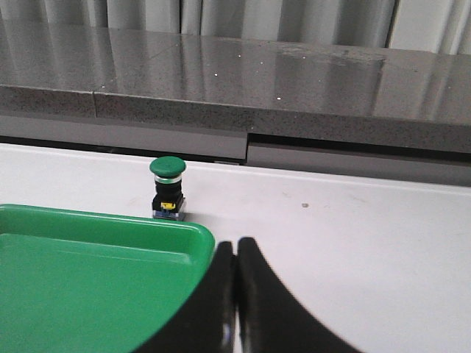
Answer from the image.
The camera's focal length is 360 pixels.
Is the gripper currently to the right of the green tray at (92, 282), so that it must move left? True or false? true
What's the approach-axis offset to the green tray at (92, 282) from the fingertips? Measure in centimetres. ~17.7 centimetres
